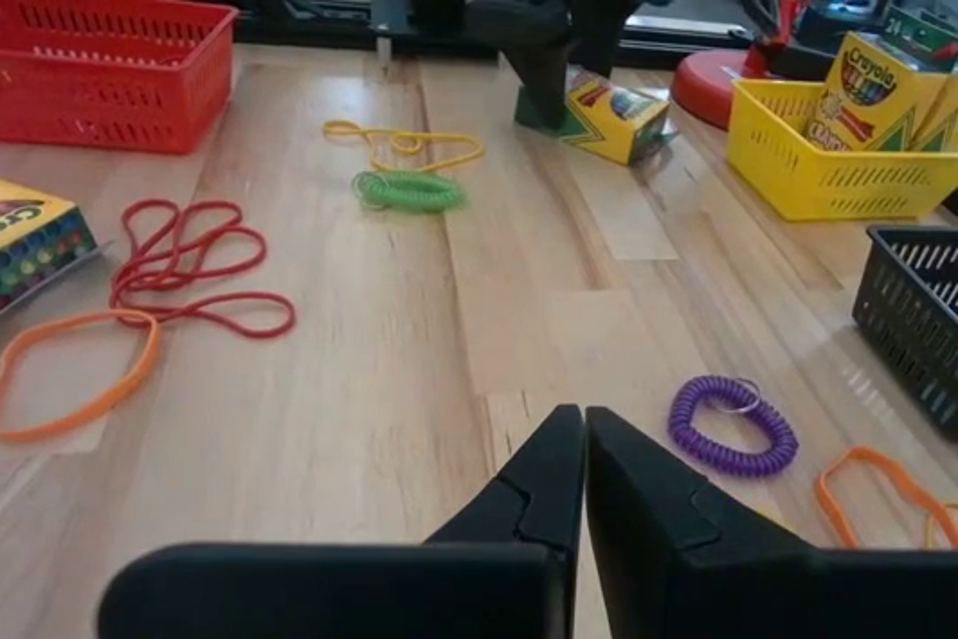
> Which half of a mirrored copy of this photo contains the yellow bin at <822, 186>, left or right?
left
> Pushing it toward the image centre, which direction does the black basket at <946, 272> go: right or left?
left
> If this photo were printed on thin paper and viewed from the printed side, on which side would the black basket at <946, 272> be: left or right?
right
